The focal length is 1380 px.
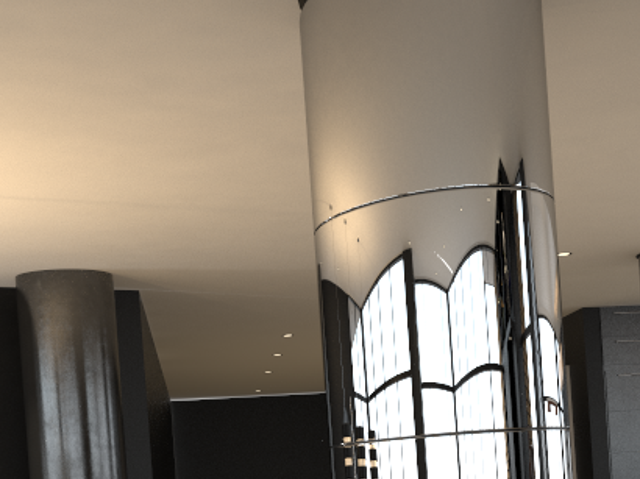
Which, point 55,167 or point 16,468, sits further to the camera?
point 16,468

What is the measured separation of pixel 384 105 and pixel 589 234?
461cm

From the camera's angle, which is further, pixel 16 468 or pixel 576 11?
pixel 16 468

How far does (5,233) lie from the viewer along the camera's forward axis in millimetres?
7127

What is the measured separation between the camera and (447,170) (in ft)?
11.2

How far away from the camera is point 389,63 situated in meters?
3.53

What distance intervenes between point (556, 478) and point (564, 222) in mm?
4295

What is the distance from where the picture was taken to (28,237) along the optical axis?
727cm

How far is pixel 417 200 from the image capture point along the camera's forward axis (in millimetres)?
3441

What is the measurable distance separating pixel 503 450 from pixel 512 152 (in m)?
0.73

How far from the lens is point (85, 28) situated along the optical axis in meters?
4.25

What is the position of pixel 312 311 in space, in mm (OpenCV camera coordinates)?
(-55, 540, 10603)

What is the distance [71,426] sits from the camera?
8.06 metres

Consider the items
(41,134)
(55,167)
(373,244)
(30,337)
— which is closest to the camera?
(373,244)

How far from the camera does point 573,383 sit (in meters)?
11.5

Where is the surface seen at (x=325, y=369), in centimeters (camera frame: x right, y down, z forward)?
(1, 35, 379)

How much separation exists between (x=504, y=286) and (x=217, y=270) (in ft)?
17.3

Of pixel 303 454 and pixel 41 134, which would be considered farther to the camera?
pixel 303 454

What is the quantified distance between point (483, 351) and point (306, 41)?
105 cm

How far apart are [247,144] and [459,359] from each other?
2.44 meters

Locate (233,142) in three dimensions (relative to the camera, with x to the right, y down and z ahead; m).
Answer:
(-0.33, -0.36, 5.58)

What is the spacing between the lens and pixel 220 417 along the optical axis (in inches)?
746

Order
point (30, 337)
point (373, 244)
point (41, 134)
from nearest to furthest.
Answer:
point (373, 244)
point (41, 134)
point (30, 337)
